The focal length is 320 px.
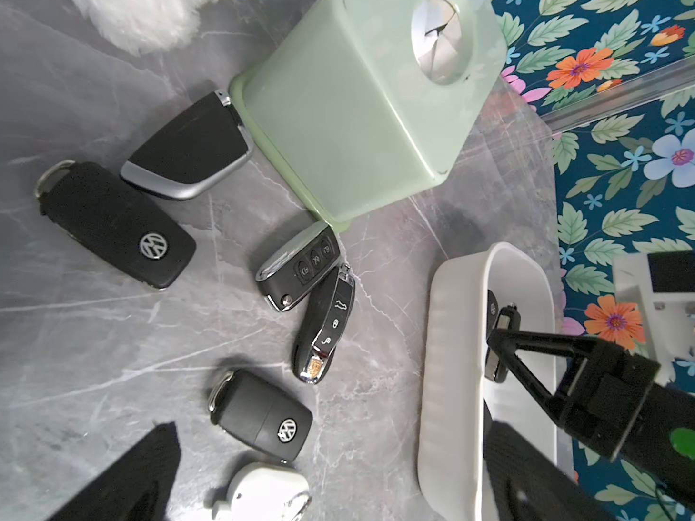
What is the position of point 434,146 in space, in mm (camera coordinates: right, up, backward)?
(48, 60, -179)

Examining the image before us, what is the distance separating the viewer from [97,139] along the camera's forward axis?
15.8 cm

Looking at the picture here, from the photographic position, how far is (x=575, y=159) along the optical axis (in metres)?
0.652

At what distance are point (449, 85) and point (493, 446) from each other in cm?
18.5

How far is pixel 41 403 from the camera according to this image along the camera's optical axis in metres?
0.136

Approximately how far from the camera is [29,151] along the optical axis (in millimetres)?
141

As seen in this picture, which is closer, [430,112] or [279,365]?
[430,112]

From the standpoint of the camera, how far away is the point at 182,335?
17.6 centimetres

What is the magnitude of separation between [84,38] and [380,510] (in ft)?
1.152

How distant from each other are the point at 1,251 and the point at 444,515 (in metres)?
0.339

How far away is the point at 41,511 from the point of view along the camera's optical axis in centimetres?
13.3

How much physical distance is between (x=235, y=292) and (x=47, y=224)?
9.4cm

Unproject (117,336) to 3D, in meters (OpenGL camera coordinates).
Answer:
(-0.115, -0.035, -0.157)

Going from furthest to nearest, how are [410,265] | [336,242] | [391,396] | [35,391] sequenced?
[410,265], [391,396], [336,242], [35,391]

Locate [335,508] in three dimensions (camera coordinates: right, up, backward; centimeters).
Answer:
(-0.9, -16.8, -23.1)

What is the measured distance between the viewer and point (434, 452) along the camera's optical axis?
274mm

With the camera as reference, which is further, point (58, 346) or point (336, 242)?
point (336, 242)

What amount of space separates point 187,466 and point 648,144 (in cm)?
79.0

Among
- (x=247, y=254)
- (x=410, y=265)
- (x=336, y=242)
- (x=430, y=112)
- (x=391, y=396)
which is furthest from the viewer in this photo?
(x=410, y=265)

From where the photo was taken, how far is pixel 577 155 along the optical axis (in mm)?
649

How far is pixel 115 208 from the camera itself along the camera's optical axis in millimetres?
148

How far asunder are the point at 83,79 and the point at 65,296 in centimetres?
10.2

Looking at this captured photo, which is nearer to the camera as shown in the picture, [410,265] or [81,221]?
[81,221]
